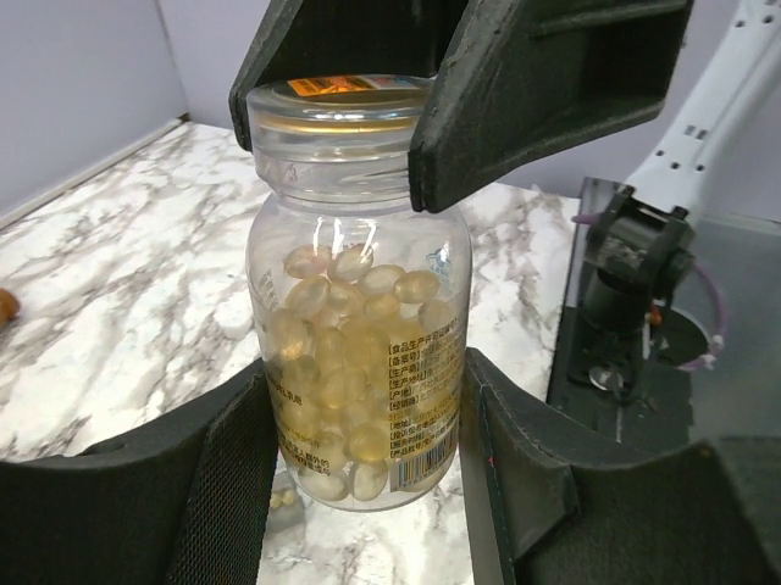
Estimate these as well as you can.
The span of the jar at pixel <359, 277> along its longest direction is 0.099 meters.
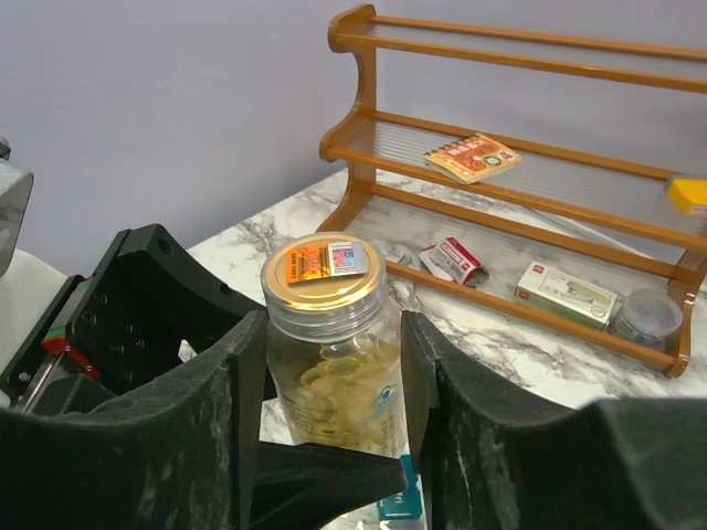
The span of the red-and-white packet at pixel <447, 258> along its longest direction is 0.079 meters.
